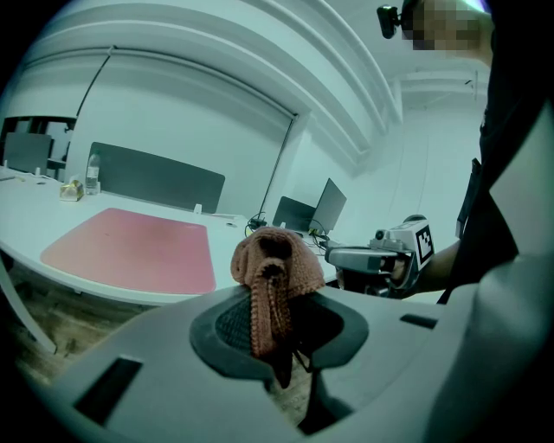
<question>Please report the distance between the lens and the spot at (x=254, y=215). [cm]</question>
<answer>117.1</answer>
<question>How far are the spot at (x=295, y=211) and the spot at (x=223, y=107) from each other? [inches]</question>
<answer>39.3</answer>
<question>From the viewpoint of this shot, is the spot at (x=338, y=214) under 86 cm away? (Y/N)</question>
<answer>N.</answer>
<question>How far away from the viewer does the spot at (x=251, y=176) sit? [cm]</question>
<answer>105.1</answer>
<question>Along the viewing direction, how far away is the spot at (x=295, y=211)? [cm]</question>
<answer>106.8</answer>
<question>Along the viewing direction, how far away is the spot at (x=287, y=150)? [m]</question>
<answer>1.053</answer>
